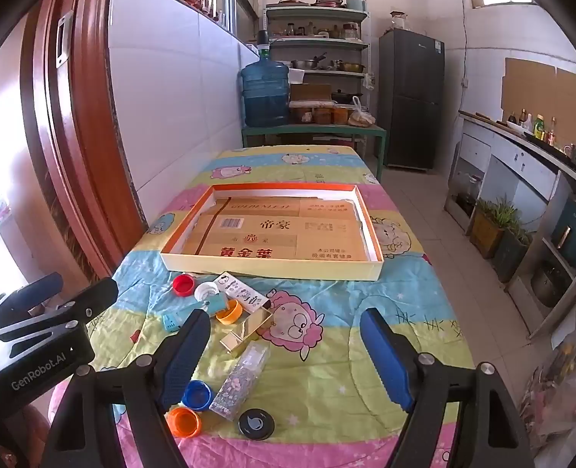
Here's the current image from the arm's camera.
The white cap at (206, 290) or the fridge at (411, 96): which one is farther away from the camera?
fridge
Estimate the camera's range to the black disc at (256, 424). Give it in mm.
142
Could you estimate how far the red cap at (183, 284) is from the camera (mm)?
282
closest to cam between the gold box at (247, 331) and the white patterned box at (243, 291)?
gold box
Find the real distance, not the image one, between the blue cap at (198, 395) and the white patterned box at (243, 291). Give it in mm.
131
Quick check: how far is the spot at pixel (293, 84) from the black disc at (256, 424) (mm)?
1455
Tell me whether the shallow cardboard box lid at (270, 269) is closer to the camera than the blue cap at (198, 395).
Nope.
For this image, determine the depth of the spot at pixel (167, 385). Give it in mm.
60
